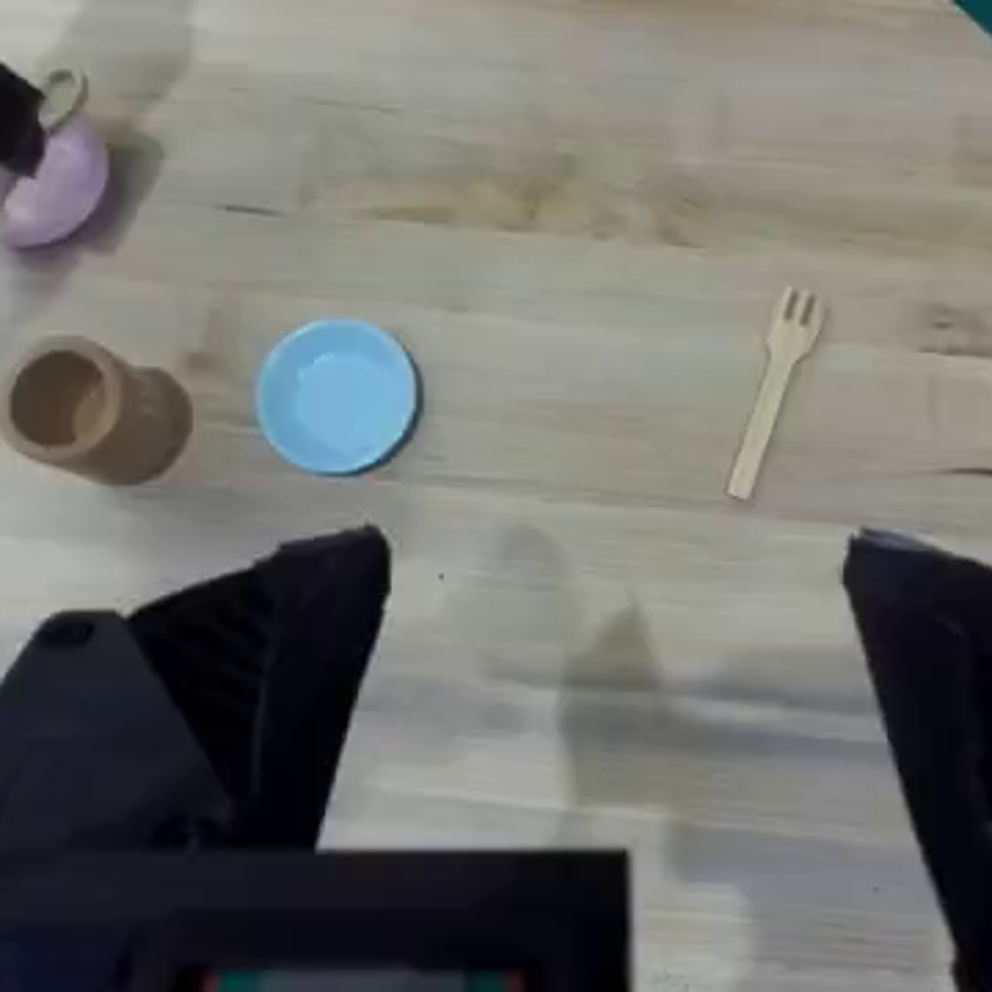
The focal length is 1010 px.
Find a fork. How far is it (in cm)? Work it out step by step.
Position in the image: (770, 392)
Endpoints: (750, 498), (805, 290)
Size in pixels = √((805 − 750)² + (498 − 290)²) = 215 px
Real size ≈ 11.0 cm
Distance from the camera = focal length × real size ÷ size in pixels = 1010 × 11.0 ÷ 215 = 51.7 cm
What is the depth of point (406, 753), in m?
0.47
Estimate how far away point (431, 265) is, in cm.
51.5
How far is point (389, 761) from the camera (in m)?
0.47
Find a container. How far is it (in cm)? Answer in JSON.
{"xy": [89, 409], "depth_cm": 48.0}
